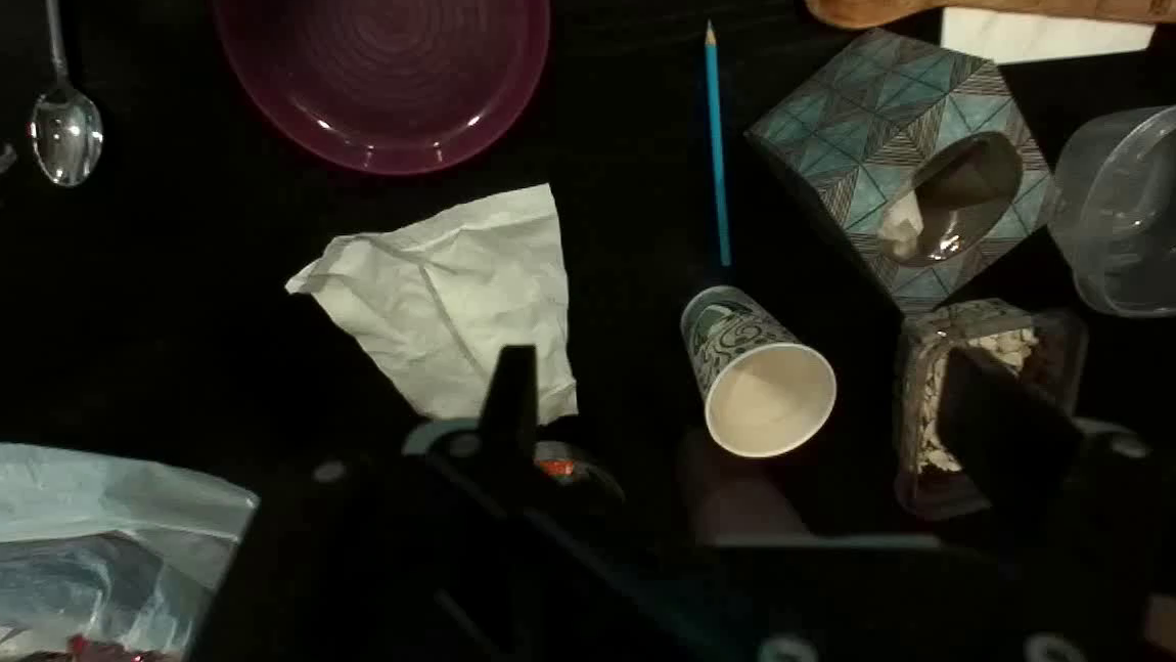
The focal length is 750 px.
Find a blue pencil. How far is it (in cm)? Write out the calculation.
Location: (714, 80)
Edge pixels: (708, 22), (725, 267)
Apparent size = √((725 − 708)² + (267 − 22)²) = 246 px
Physical size ≈ 17.3 cm
Depth = focal length × physical size ÷ apparent size = 750 × 17.3 ÷ 246 = 52.7 cm
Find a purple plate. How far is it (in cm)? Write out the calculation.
Location: (381, 18)
Edge pixels: (225, 50), (546, 50)
Apparent size = 546 − 225 = 321 px
Physical size ≈ 18.4 cm
Depth = focal length × physical size ÷ apparent size = 750 × 18.4 ÷ 321 = 43.0 cm
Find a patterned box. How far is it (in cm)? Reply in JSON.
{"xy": [891, 107], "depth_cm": 41.4}
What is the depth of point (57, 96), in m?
0.44
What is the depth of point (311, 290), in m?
0.51
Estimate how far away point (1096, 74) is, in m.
0.54
